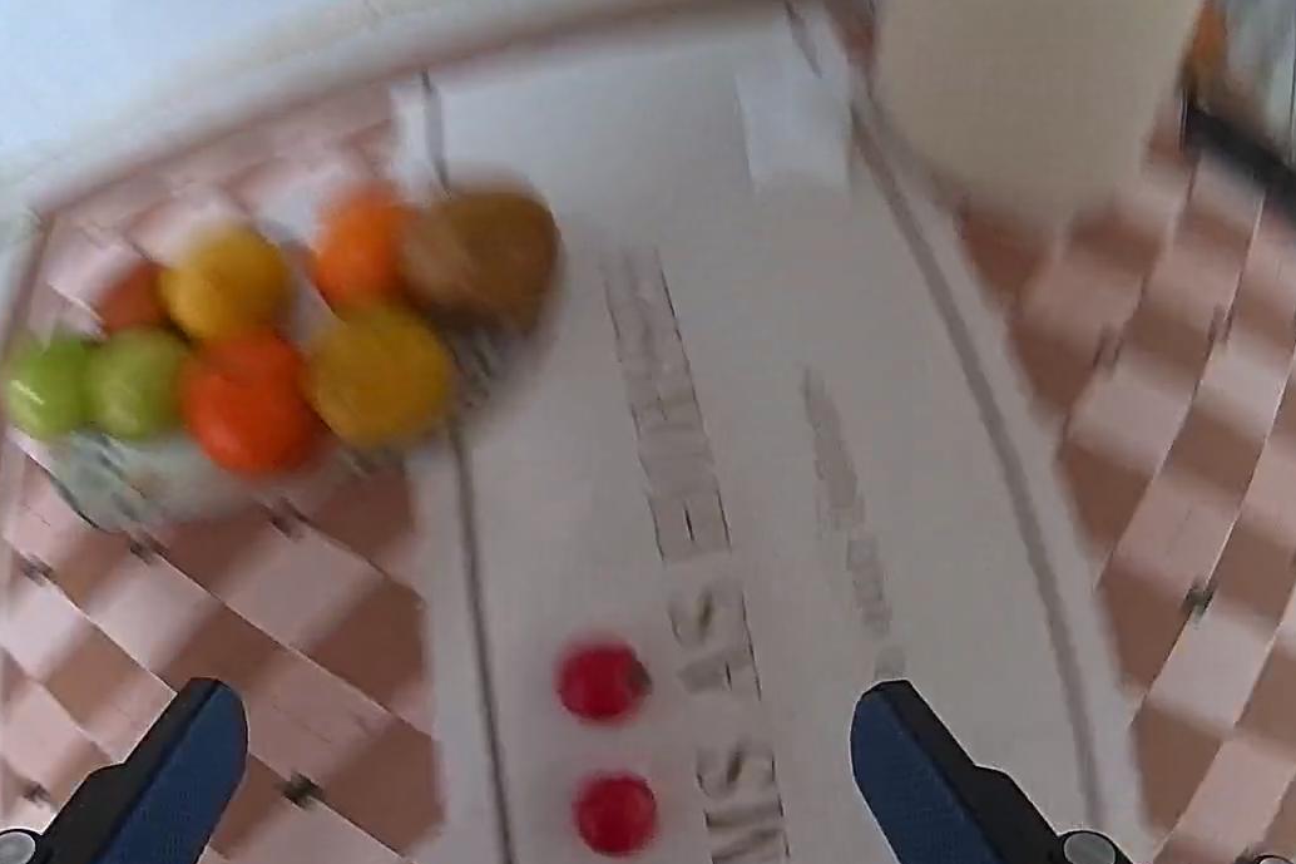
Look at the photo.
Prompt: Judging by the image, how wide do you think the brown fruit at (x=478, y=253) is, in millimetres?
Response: ~60 mm

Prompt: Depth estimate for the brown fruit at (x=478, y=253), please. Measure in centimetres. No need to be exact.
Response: ~28 cm

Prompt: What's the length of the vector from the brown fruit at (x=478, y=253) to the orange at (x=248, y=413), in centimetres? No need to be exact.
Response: ~12 cm

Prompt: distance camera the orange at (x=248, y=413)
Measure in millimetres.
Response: ~302 mm

